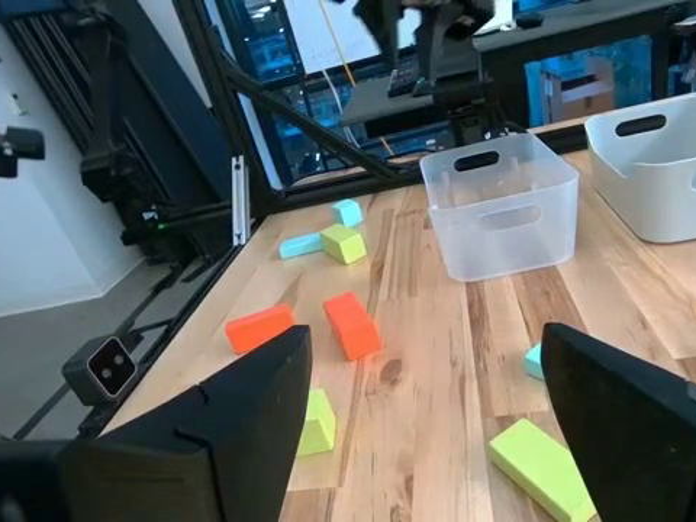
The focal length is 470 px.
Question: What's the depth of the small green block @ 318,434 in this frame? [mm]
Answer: 312

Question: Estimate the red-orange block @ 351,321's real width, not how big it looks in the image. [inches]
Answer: 1.3

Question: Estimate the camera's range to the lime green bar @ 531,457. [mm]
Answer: 261

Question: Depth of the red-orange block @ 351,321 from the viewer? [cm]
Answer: 40.2

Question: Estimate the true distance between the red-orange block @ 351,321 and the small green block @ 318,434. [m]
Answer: 0.111

